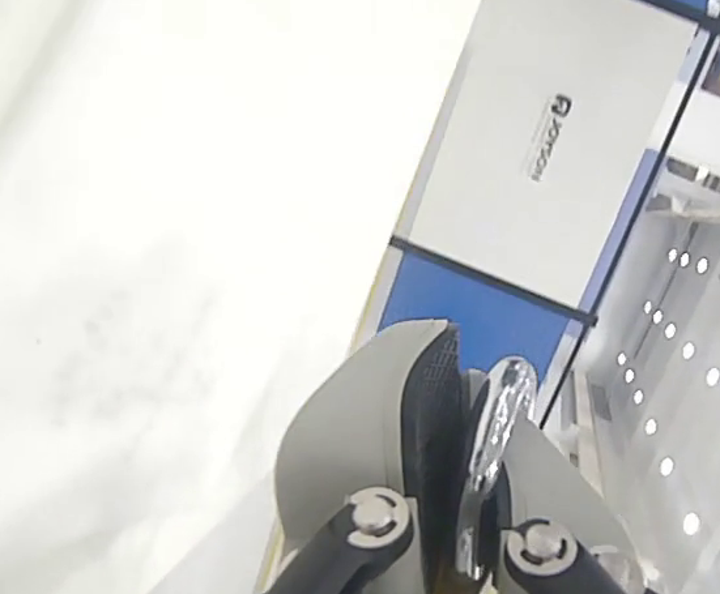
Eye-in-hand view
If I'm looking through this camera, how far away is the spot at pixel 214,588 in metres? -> 3.10
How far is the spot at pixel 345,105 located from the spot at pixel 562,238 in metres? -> 2.72
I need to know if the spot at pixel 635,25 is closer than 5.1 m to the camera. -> yes
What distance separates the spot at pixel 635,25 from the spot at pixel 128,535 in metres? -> 3.01
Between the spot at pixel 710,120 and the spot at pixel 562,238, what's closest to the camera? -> spot at pixel 562,238
